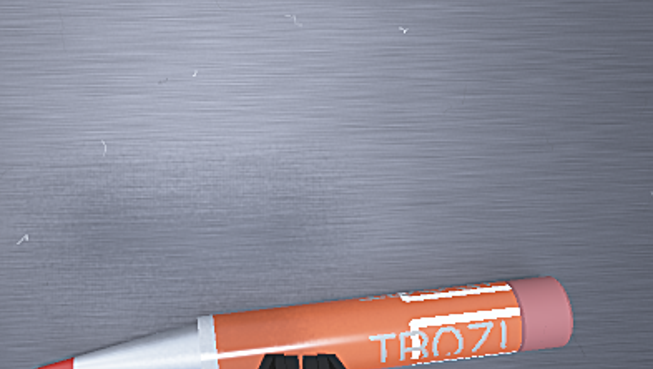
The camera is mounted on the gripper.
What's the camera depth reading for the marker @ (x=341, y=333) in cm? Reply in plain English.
About 21.3 cm.
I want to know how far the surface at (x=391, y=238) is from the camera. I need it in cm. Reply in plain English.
Somewhere near 23.2 cm.
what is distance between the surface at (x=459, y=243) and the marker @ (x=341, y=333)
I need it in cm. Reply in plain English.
It's about 4.6 cm.
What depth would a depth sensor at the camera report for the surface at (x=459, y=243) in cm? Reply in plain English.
Around 23.5 cm.
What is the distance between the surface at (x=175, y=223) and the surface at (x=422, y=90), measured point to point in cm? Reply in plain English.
Straight line: 7.7 cm.
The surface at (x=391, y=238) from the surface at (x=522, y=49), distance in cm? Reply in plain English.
I'd say 6.4 cm.
